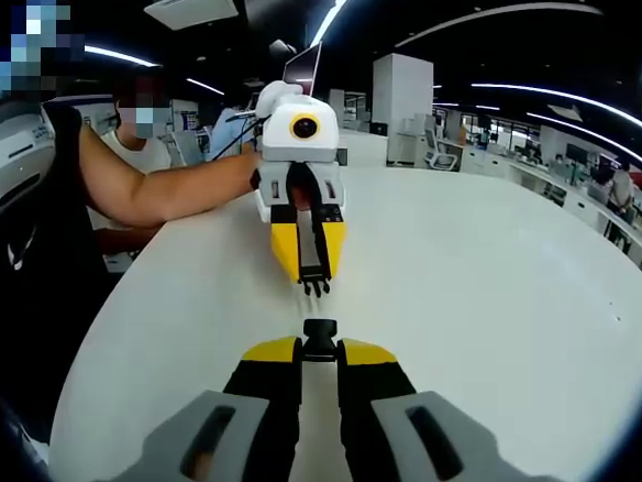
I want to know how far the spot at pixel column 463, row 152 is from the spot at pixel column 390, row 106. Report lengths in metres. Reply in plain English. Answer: Straight-line distance, the spot at pixel column 463, row 152 to the spot at pixel column 390, row 106: 2.141 m.
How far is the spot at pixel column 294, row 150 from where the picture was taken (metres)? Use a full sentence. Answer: The distance between the lens and the spot at pixel column 294, row 150 is 0.217 m.
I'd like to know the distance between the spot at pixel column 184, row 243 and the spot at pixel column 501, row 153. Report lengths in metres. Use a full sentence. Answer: A straight line from the spot at pixel column 184, row 243 to the spot at pixel column 501, row 153 would be 4.095 m long.
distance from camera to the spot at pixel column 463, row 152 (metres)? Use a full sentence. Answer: Relative to the camera, the spot at pixel column 463, row 152 sits at a depth of 2.462 m.
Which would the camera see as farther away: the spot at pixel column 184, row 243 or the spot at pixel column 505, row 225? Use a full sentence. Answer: Of the spot at pixel column 184, row 243 and the spot at pixel column 505, row 225, the camera is farther from the spot at pixel column 505, row 225.
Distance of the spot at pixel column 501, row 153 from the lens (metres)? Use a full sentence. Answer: The range from the camera to the spot at pixel column 501, row 153 is 2.651 m.
